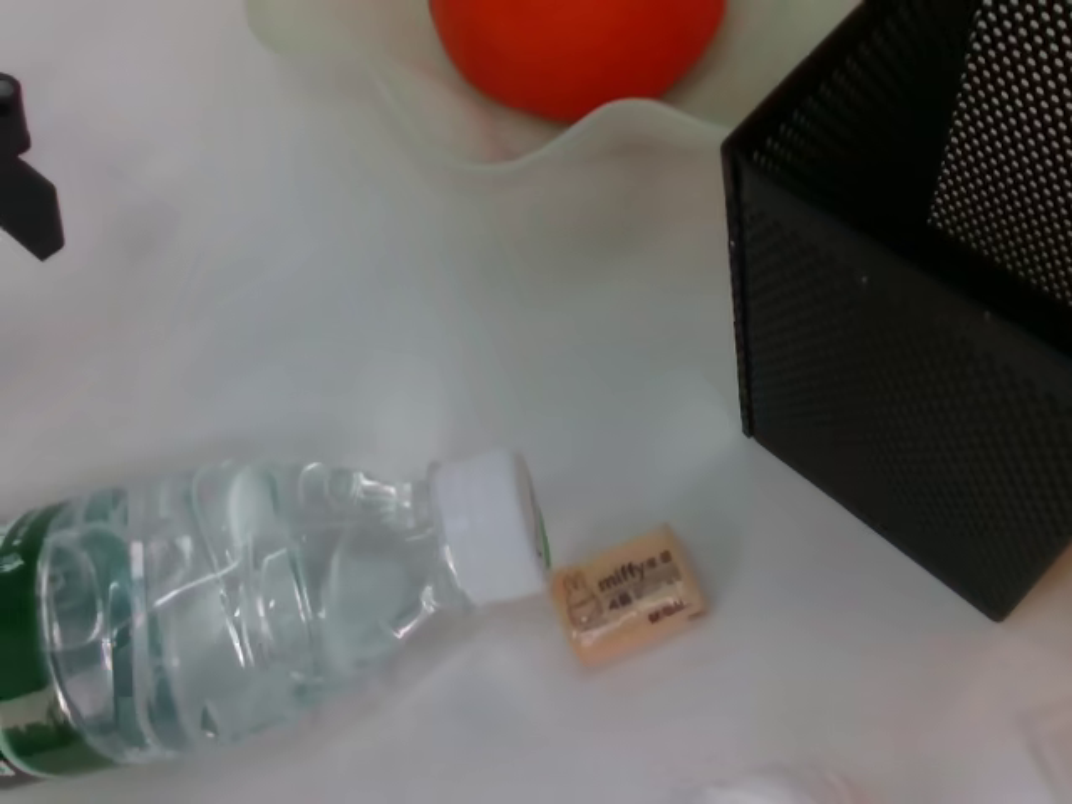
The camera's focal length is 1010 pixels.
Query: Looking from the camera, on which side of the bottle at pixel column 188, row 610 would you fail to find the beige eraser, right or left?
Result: Left
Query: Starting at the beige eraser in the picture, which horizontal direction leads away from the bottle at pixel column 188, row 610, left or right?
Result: Right
